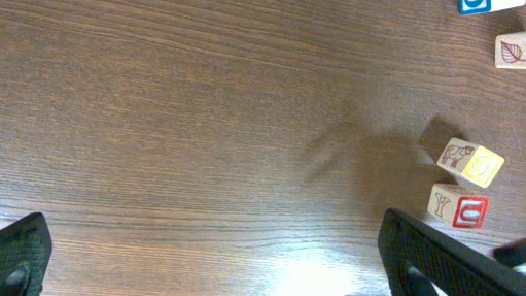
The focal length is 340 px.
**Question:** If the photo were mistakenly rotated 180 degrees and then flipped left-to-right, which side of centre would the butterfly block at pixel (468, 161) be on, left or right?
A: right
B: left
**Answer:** A

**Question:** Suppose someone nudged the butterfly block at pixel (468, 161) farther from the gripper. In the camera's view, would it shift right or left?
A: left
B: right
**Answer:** B

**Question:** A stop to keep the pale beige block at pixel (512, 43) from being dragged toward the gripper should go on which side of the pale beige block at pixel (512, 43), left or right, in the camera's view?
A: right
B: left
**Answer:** B

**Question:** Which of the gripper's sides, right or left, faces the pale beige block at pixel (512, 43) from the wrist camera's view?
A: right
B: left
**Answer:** A

